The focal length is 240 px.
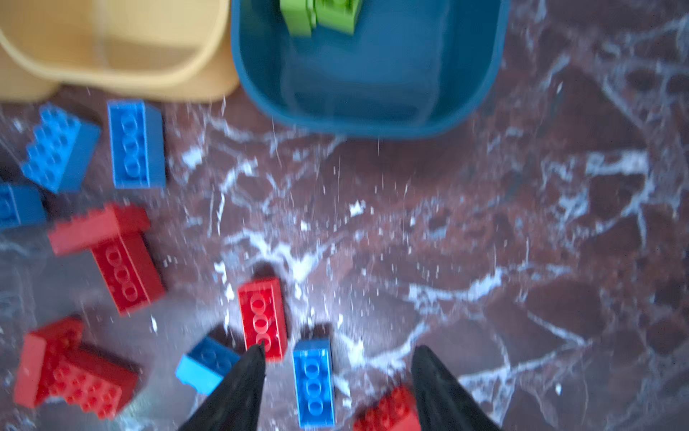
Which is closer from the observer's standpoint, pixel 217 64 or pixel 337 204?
pixel 217 64

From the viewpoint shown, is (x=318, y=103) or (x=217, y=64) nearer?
(x=217, y=64)

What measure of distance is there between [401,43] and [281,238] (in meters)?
0.189

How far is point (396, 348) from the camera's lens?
0.748 feet

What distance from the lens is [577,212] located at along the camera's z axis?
211mm

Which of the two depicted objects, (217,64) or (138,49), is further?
(138,49)

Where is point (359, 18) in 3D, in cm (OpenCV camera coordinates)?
(2.0, -15.6, 20.4)

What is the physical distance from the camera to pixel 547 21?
200 millimetres

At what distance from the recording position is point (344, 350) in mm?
231

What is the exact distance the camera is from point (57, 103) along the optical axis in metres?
0.227

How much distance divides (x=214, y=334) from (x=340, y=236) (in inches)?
5.97

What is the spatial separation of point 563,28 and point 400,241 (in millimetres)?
212

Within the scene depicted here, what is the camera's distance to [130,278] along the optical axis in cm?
21.4

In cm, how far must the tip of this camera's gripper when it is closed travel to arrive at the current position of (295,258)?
13.8

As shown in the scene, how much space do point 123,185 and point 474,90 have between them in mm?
275

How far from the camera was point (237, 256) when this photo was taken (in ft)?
0.752

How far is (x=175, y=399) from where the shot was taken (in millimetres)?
244

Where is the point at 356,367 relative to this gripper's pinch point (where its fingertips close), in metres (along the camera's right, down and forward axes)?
(0.021, 0.084, 0.137)

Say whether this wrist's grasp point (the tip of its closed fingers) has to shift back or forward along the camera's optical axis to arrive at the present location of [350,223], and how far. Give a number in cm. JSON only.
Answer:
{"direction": "forward", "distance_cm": 12.7}

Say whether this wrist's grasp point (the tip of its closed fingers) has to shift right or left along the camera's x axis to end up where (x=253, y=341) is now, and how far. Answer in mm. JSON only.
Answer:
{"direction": "left", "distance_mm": 71}

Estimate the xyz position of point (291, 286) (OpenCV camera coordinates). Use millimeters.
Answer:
(-41, 61, 229)

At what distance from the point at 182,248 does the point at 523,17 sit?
354 mm

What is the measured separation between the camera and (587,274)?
21.4 centimetres

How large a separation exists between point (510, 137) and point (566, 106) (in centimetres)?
5.0

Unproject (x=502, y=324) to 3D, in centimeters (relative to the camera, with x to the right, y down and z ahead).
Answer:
(15.3, 9.2, 22.1)
